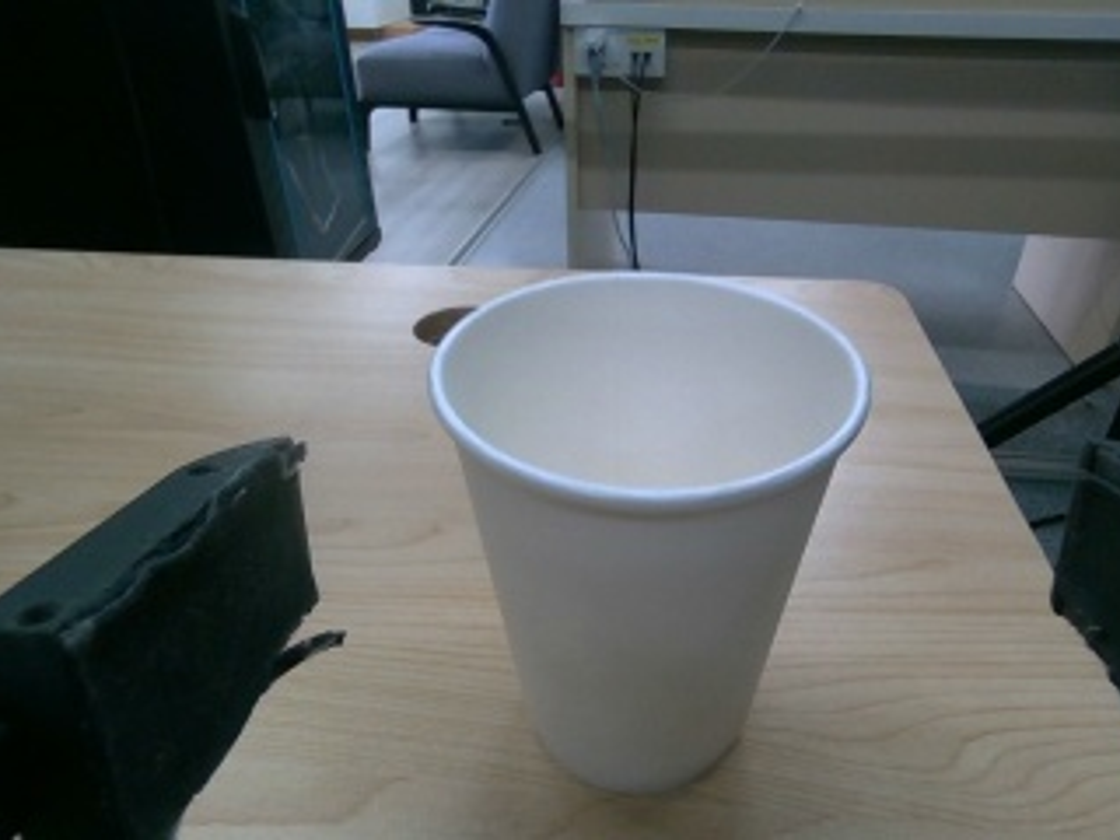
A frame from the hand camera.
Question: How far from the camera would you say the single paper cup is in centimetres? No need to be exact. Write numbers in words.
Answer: twelve centimetres

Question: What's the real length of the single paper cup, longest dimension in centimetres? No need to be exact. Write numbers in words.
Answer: eleven centimetres

